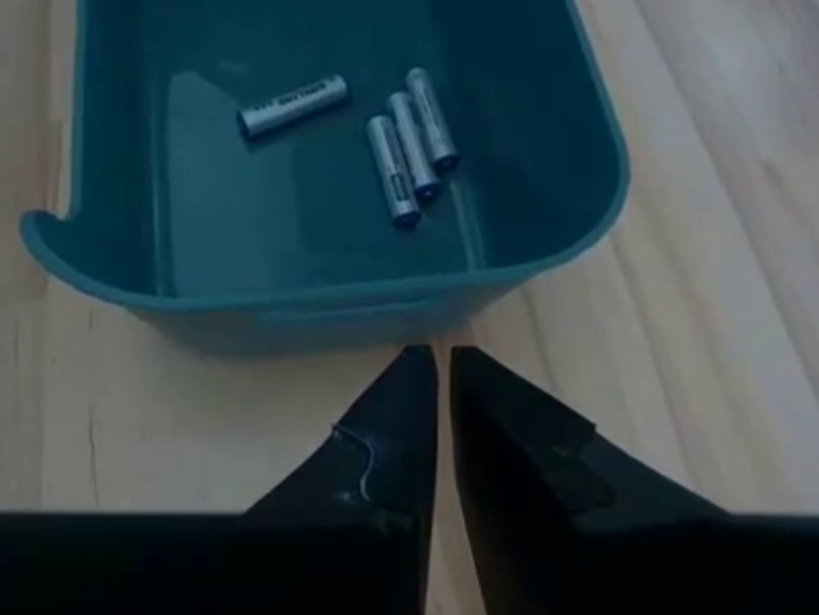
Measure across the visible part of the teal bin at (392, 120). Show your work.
Actual size ≈ 14.5 cm
Edges: (74, 120), (614, 120)
Apparent size = 614 - 74 = 540 px
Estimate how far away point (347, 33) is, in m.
0.27
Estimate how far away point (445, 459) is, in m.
0.21
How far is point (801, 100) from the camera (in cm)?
28.7
